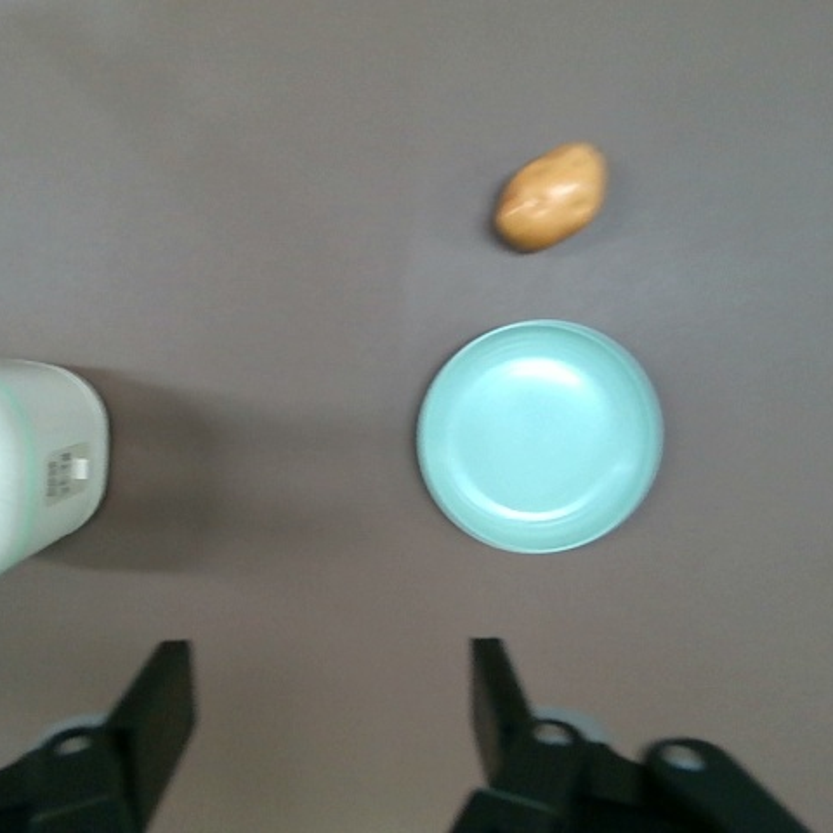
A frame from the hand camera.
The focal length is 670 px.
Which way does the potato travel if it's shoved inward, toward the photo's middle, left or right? Left
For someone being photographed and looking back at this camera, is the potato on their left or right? Left
